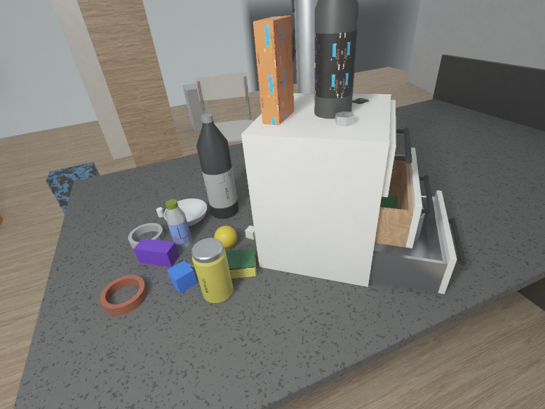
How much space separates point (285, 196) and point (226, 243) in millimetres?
261

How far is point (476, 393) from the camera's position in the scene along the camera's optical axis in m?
1.24

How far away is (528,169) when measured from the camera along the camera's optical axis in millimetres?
1072

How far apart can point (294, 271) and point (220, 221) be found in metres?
0.31

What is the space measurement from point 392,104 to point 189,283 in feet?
2.03

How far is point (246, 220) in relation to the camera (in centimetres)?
94.8

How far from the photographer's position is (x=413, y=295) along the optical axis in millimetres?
679

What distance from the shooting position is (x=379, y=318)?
2.098 ft

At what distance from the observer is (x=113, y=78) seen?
199.0 centimetres

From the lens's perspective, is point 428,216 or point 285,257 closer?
point 285,257

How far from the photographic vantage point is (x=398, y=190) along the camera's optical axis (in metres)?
0.80

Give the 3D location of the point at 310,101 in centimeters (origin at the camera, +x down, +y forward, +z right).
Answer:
(-24.0, 72.8, 8.8)

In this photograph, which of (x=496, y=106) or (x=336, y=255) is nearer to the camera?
(x=336, y=255)

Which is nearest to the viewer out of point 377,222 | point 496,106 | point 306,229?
point 377,222

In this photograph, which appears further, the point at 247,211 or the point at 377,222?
the point at 247,211

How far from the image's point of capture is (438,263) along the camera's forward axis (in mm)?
629

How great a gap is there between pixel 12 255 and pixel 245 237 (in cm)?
217.6

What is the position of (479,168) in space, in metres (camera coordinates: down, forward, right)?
(-0.125, 1.100, 0.728)

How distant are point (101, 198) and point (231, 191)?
0.54 metres

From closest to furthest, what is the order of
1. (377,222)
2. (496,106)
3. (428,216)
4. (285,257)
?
(377,222), (285,257), (428,216), (496,106)

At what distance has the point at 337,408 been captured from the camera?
122.7 cm

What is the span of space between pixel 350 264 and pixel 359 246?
0.06 meters

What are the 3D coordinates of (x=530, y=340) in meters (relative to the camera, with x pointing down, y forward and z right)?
(0.611, 1.398, 1.157)
